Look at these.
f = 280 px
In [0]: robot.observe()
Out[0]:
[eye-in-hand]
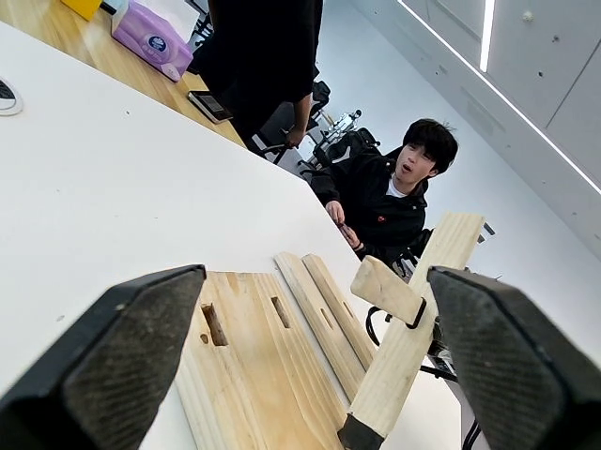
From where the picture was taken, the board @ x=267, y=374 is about 23.7 centimetres away.
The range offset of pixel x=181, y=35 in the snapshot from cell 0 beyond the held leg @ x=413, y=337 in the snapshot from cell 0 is 34.9 centimetres.
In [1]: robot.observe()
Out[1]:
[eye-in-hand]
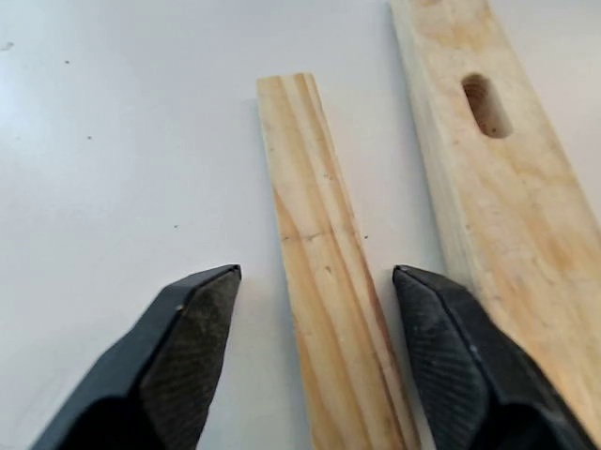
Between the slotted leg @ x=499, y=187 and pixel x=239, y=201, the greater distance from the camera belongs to pixel x=239, y=201.
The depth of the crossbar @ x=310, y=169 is 10.4 centimetres.
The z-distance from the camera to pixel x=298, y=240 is 9.6 centimetres.
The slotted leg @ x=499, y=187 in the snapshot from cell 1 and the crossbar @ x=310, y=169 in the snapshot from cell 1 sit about 6.2 centimetres from each other.
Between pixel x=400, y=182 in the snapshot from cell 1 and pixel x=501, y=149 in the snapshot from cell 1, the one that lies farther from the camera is pixel x=400, y=182 in the snapshot from cell 1.
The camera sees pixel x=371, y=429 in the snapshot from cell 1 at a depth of 7.7 centimetres.
